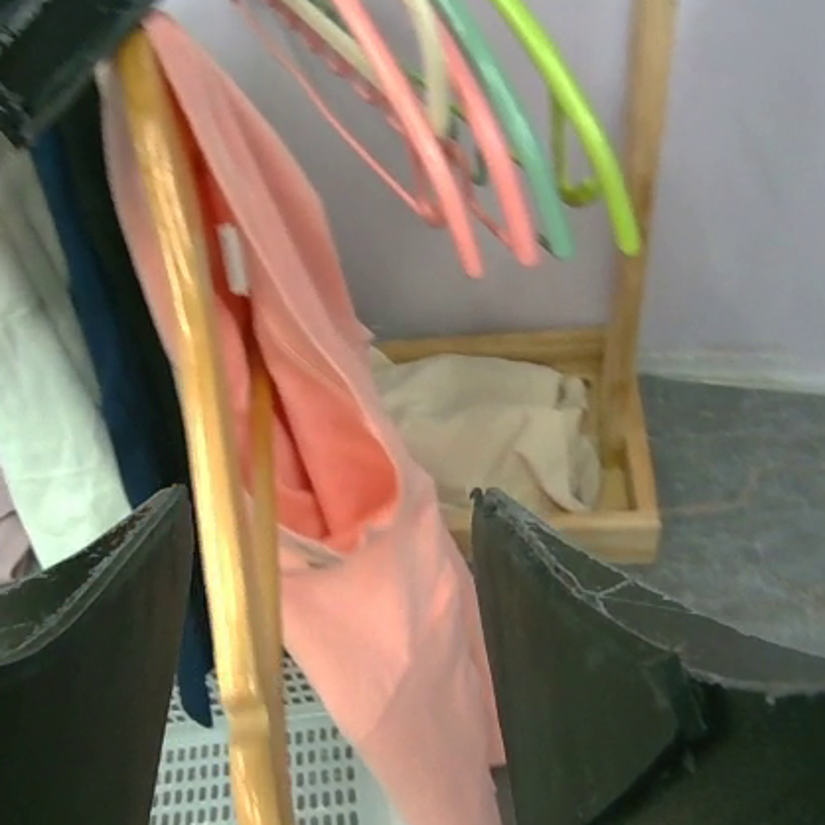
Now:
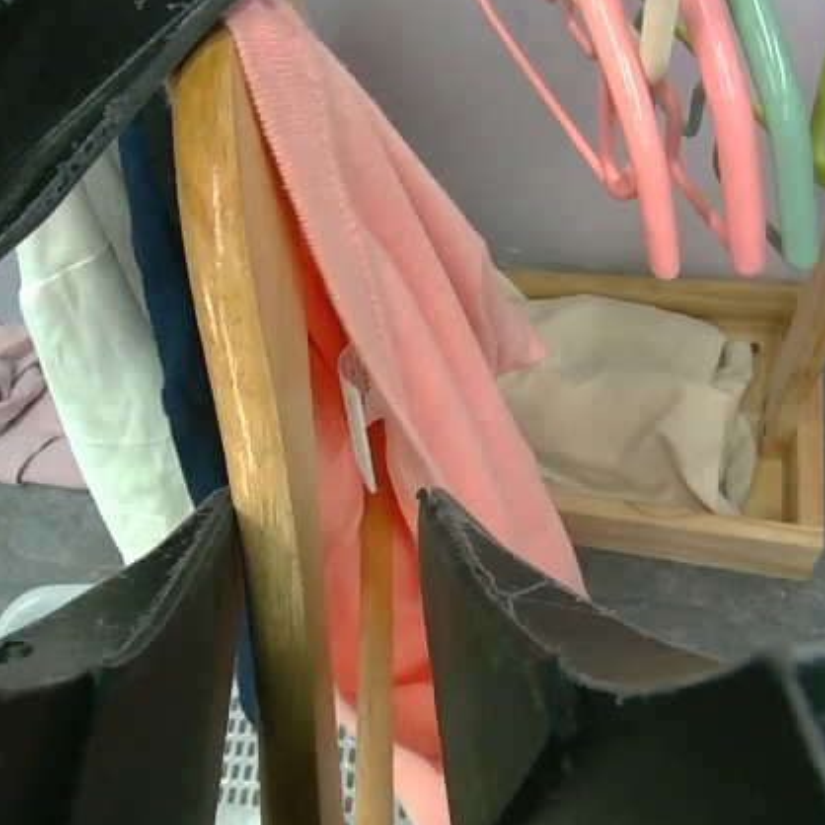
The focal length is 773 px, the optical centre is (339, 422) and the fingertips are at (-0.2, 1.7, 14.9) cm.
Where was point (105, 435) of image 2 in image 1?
[41, 469]
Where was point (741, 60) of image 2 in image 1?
[491, 114]
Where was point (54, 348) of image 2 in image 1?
out of view
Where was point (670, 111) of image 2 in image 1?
[461, 165]
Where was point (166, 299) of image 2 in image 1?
[100, 323]
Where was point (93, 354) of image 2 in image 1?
[31, 392]
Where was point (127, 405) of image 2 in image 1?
[61, 437]
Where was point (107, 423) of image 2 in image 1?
[43, 457]
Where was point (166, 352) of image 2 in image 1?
[103, 368]
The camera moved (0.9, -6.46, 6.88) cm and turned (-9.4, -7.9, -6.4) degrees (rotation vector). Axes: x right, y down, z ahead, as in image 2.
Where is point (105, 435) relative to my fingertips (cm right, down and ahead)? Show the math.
Same point in image 1: (41, 469)
Lens distortion: small
Corrected for the turn = (41, 469) rotated by (9.4, 7.9, 6.4) degrees = (160, 316)
Shift in y = 316 - 435 = -119 px
Pixels from centre = 316 - 422 = -106 px
Depth = (focal length * move down - pixels from centre * move ahead) / shift = (773 * (-6.46) - (-106) * 6.88) / (-119) = (-4993.58 - (-729.28)) / (-119) = -4264.3 / (-119) = 35.8 cm
Right of the camera = (x - centre x) * depth / focal length = (105 - 339) * 35.8 / 773 = -10.8 cm
Down from the camera = (y - centre y) * depth / focal length = (435 - 422) * 35.8 / 773 = 0.6 cm
From the fingertips = (right, down, depth) - fingertips = (-10.8, 0.6, 35.8) - (-0.2, 1.7, 14.9) = (-10.6, -1.1, 20.9) cm
Between the fingers? no
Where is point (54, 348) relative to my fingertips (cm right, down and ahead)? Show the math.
Same point in image 1: out of view, so can't triangulate
Depth by eye: about 32.8 cm
Right of the camera = (x - centre x) * depth / focal length = (54 - 339) * 32.8 / 773 = -12.1 cm
Down from the camera = (y - centre y) * depth / focal length = (348 - 422) * 32.8 / 773 = -3.1 cm
From the fingertips = (right, down, depth) - fingertips = (-12.1, -3.1, 32.8) - (-0.2, 1.7, 14.9) = (-11.9, -4.8, 17.9) cm
Between the fingers? no
